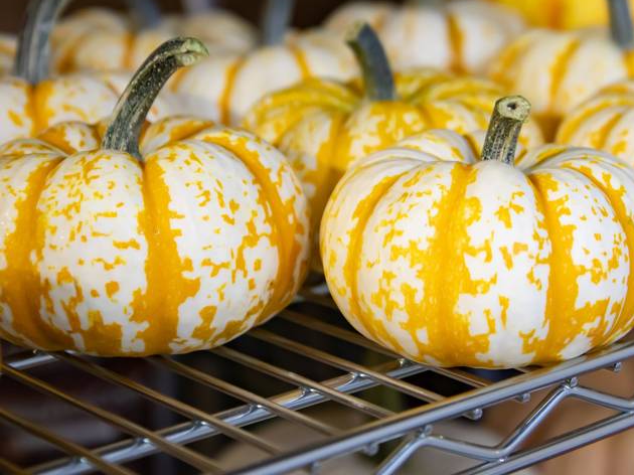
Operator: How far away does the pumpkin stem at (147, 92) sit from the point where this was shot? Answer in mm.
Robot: I'd estimate 503 millimeters.
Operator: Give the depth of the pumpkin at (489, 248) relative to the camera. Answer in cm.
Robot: I'd estimate 48.1 centimeters.
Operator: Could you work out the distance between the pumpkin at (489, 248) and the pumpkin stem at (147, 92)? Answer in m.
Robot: Straight line: 0.108 meters.
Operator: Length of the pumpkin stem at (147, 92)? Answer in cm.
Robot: 3.9 centimeters end to end.
